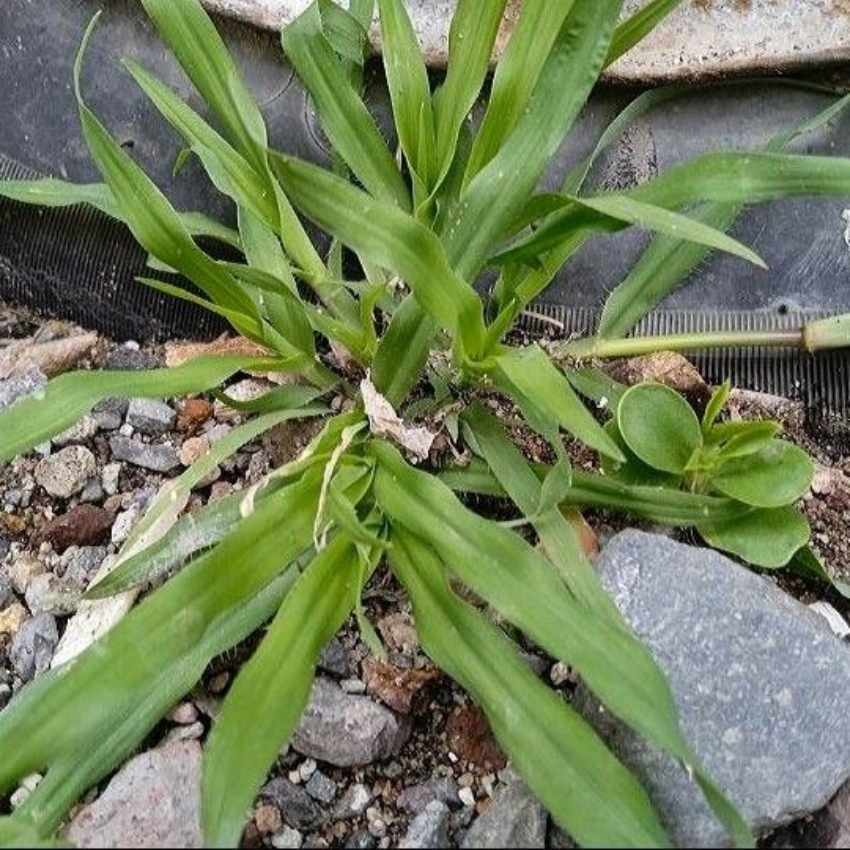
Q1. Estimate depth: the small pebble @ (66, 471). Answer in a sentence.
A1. The estimated depth of the small pebble @ (66, 471) from the camera is 50.7 cm.

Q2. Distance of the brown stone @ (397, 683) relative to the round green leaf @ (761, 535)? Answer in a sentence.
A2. The 3D distance between the round green leaf @ (761, 535) and the brown stone @ (397, 683) comes to 9.5 cm.

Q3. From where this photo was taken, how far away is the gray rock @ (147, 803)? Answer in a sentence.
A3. Looking through the camera, the gray rock @ (147, 803) is about 42.1 cm away.

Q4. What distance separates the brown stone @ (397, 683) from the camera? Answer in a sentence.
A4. The brown stone @ (397, 683) is at a depth of 44.8 cm.

